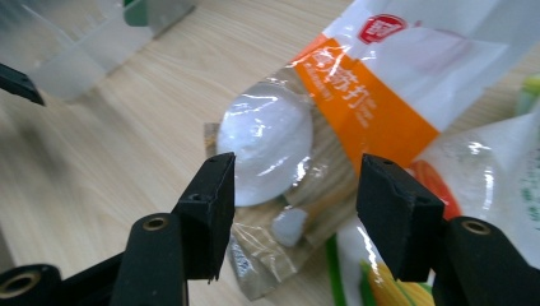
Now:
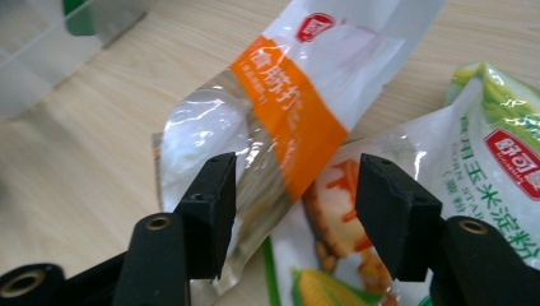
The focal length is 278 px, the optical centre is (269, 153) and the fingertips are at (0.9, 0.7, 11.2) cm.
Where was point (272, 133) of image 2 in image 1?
[338, 130]
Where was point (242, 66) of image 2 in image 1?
[303, 63]
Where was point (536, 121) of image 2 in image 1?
out of view
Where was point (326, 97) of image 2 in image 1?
[406, 97]
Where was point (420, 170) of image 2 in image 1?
[498, 176]
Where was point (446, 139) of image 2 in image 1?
[525, 147]
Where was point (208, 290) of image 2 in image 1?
[267, 276]
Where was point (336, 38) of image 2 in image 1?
[411, 41]
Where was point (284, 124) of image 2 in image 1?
[353, 121]
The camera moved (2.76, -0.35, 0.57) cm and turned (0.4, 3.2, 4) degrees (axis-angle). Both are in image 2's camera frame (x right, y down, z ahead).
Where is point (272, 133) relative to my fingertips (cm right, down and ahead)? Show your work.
In image 1: (338, 130)
Lens distortion: small
Without the rotation = (338, 130) rotated by (-0.4, -3.2, -4) degrees = (320, 128)
Disparity in x = 320 − 272 = 48 px
Pixels from centre = 320 − 269 = 51 px
Depth = (focal length × move right − pixels from centre × move ahead) / disparity = (278 × 2.76 − 51 × 0.57) / 48 = (767.28 − 29.07) / 48 = 738.21 / 48 = 15.4 cm
Right of the camera = (x − centre x) × depth / focal length = (272 − 269) × 15.4 / 278 = 0.2 cm
Down from the camera = (y − centre y) × depth / focal length = (133 − 153) × 15.4 / 278 = -1.1 cm
From the fingertips = (right, down, depth) − fingertips = (0.2, -1.1, 15.4) − (0.9, 0.7, 11.2) = (-0.7, -1.8, 4.2) cm
Between the fingers? no
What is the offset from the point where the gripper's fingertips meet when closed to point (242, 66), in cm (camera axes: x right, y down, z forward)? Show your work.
In image 1: (303, 63)
Lens distortion: small
Without the rotation = (303, 63) rotated by (-0.4, -3.2, -4) degrees = (281, 64)
Disparity in x = 281 − 242 = 39 px
Pixels from centre = 281 − 269 = 12 px
Depth = (focal length × move right − pixels from centre × move ahead) / disparity = (278 × 2.76 − 12 × 0.57) / 39 = (767.28 − 6.84) / 39 = 760.44 / 39 = 19.5 cm
Right of the camera = (x − centre x) × depth / focal length = (242 − 269) × 19.5 / 278 = -1.9 cm
Down from the camera = (y − centre y) × depth / focal length = (66 − 153) × 19.5 / 278 = -6.1 cm
From the fingertips = (right, down, depth) − fingertips = (-1.9, -6.1, 19.5) − (0.9, 0.7, 11.2) = (-2.8, -6.8, 8.3) cm
Between the fingers? no
